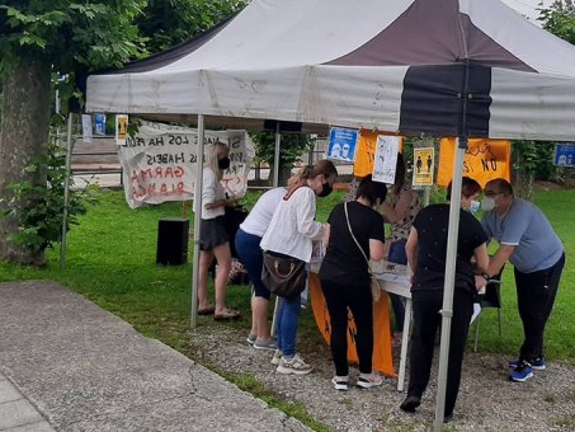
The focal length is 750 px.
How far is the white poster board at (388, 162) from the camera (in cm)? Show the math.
Opposite edges: (389, 135), (382, 182)
Physical size ≈ 29.9 cm
Size in pixels = √((389 - 382)² + (182 - 135)²) = 48 px
Distance from the camera = focal length · physical size / size in pixels = 750 · 29.9 / 48 = 467.2 cm
